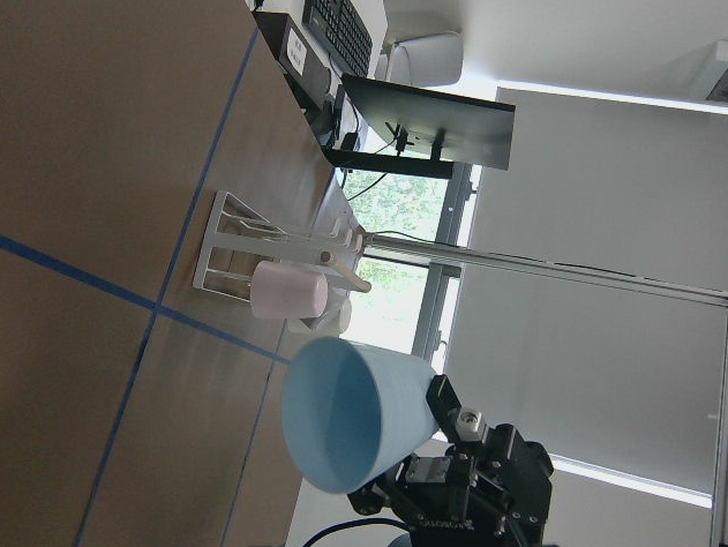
<question>Give me the range from the camera to pixel 674,241. [mm] Number only.</question>
<answer>2521</answer>
<question>Pixel 31,174 vs pixel 492,36: is the first one farther from the camera? True or false?</question>
<answer>false</answer>
<question>How far back from the lens is pixel 257,61, in mm? Number only.</question>
<answer>740</answer>
<question>Which is the closer of the two, pixel 23,112 or pixel 232,474?</question>
<answer>pixel 23,112</answer>
<question>Depth estimate for pixel 145,225, please. [mm] Number only.</question>
<answer>579</answer>
<question>What's the as-the-crow-flies distance from pixel 23,112 to pixel 145,225, in mm? Number only.</question>
<answer>183</answer>
